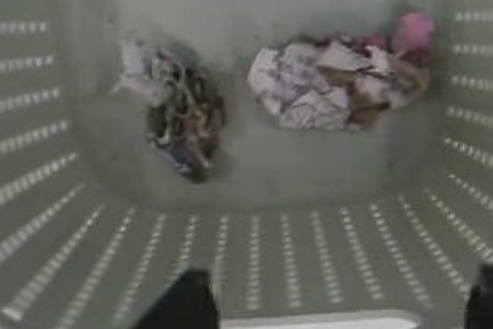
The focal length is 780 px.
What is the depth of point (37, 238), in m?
0.21
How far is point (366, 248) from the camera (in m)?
0.24
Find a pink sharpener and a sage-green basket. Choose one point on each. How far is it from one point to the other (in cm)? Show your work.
Pink sharpener: pixel (414, 32), depth: about 25.3 cm
Sage-green basket: pixel (230, 253), depth: about 23.6 cm
Difference across the image: about 8.9 cm
Depth difference = 25.3 - 23.6 = 1.7 cm
Distance = sqrt(difference across the image^2 + depth difference^2) = sqrt(8.9^2 + 1.7^2) = 9.1 cm
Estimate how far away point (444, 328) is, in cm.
18.5
